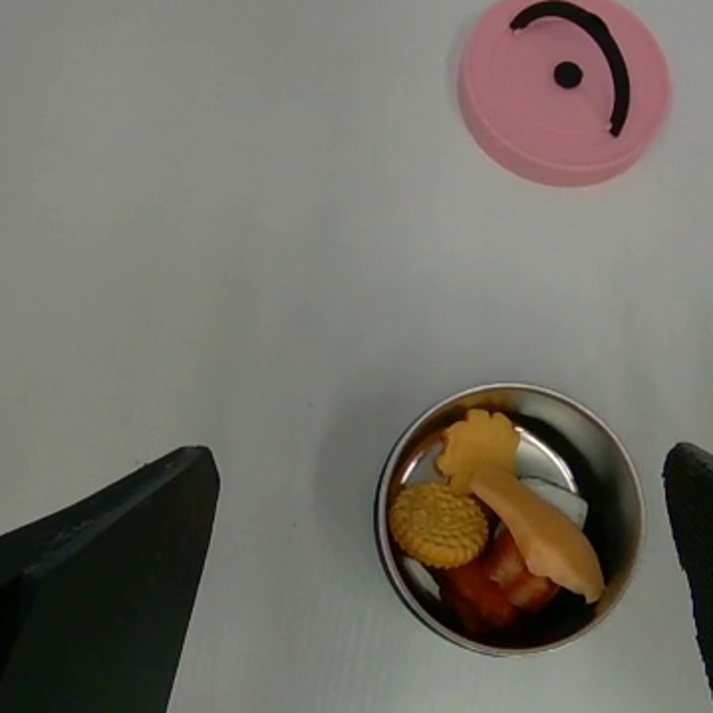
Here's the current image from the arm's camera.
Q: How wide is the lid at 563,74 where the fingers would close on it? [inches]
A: I'd estimate 4.7 inches.
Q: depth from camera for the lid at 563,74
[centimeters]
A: It's about 44.3 centimeters away.
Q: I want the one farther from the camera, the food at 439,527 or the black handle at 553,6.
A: The black handle, it's more distant.
